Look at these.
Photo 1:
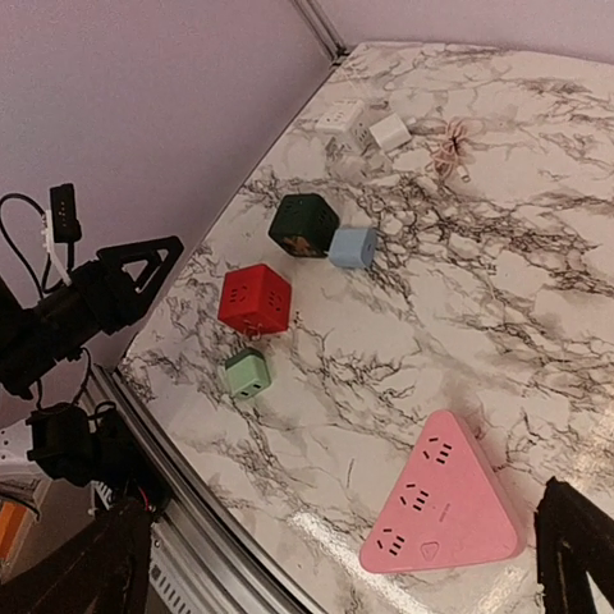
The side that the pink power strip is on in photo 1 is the right.
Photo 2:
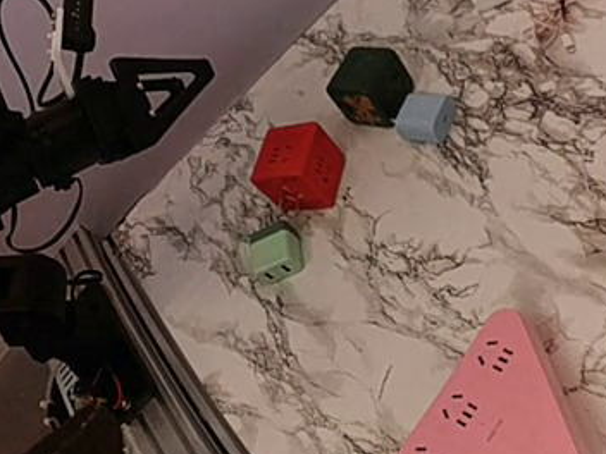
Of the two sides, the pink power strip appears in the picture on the right.
